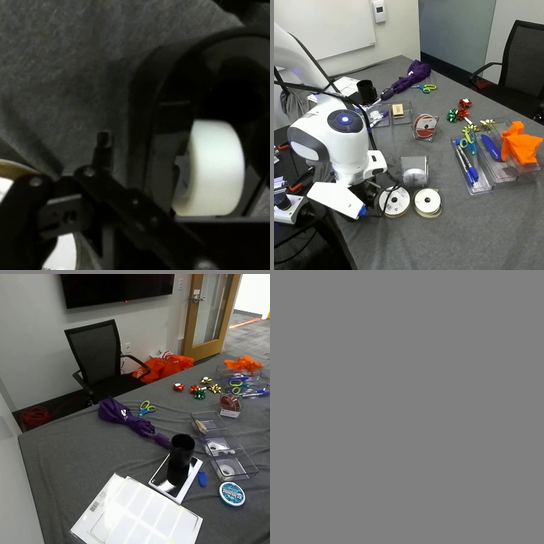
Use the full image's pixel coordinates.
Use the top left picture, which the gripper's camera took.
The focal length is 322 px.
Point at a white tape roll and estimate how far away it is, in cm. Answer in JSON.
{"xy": [217, 169], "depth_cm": 13.8}
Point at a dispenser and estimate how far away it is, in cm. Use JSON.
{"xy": [149, 82], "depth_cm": 14.7}
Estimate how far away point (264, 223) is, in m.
0.096
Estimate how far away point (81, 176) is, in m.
0.115
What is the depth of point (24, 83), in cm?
16.9
